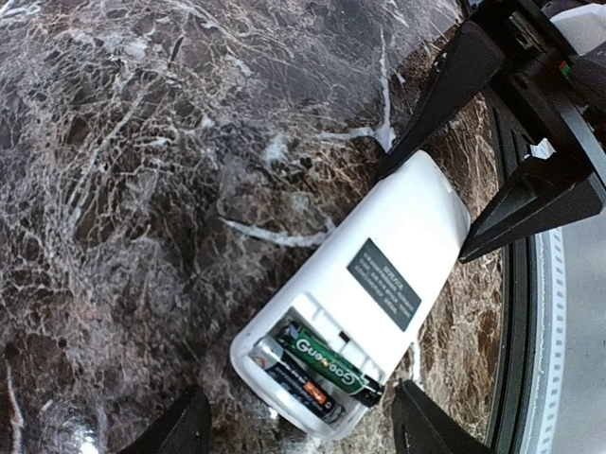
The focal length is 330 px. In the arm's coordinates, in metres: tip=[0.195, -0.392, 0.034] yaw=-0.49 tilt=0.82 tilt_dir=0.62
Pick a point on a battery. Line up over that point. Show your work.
Battery: pixel (280, 366)
Where the gripper would land: (294, 396)
Error right in the picture ≈ -0.006 m
Error up in the picture ≈ 0.011 m
Picture right, in the arm's axes = (cos(yaw), sin(yaw)) = (cos(-0.49), sin(-0.49)) = (0.882, -0.471)
Picture up, in the arm's axes = (-sin(yaw), cos(yaw)) = (0.471, 0.882)
Move = error right * picture right + error up * picture up = -0.006 * (0.882, -0.471) + 0.011 * (0.471, 0.882) = (0.000, 0.013) m
Target = tip + move = (0.195, -0.392) + (0.000, 0.013) = (0.195, -0.379) m
Distance to move = sqrt(0.000^2 + 0.013^2) = 0.013 m
Lined up already (within 0.02 m)? 0.013 < 0.02, so yes
